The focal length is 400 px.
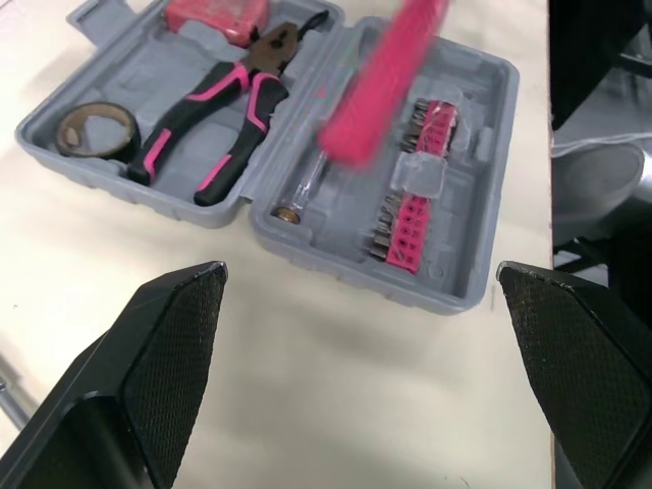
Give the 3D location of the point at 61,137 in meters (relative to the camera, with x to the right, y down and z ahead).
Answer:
(-0.147, -0.057, 0.212)

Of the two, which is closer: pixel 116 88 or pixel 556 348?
pixel 556 348

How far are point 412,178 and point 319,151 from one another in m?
0.06

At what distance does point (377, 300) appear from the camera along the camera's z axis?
0.662ft

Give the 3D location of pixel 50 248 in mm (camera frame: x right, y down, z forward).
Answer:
(-137, 2, 191)

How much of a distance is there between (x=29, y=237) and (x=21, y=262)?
1.3cm

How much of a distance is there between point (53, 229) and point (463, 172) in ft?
0.74

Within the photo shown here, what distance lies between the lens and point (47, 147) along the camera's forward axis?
0.21m

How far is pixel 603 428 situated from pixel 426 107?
228 mm

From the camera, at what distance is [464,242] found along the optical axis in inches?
8.69

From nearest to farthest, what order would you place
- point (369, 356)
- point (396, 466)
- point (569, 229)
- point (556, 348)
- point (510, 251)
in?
point (556, 348) → point (396, 466) → point (369, 356) → point (510, 251) → point (569, 229)

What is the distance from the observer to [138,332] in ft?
0.21

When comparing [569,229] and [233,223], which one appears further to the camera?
[569,229]

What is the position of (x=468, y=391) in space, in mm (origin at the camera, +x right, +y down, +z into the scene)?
(62, 69, 187)

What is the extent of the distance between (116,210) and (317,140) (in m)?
0.12

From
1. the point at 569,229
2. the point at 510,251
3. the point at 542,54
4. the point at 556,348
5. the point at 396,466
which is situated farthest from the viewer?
the point at 569,229

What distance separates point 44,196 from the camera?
20.4 centimetres

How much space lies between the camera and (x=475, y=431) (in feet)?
0.59

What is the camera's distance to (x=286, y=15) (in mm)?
295

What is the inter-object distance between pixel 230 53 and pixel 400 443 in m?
0.25

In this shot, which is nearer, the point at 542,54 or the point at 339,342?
the point at 339,342

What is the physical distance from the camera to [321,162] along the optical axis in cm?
22.9

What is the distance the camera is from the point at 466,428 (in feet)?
0.59
